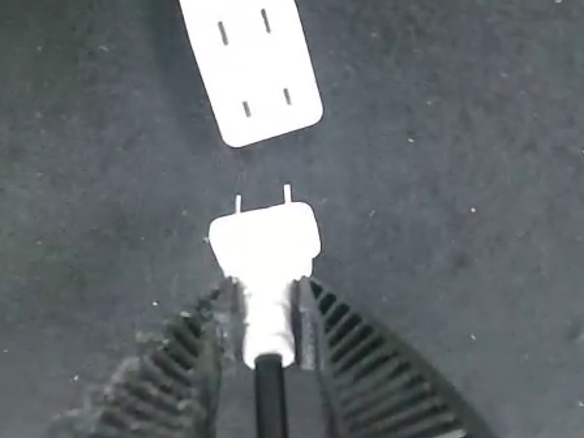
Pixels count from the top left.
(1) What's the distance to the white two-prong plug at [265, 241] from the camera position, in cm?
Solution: 13.6 cm
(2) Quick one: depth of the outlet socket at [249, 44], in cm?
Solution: 16.6 cm
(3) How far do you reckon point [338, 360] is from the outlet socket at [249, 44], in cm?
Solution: 9.8 cm
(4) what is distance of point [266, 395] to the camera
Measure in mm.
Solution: 117 mm
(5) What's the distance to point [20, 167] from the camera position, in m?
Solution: 0.186 m
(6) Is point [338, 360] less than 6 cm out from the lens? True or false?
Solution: false
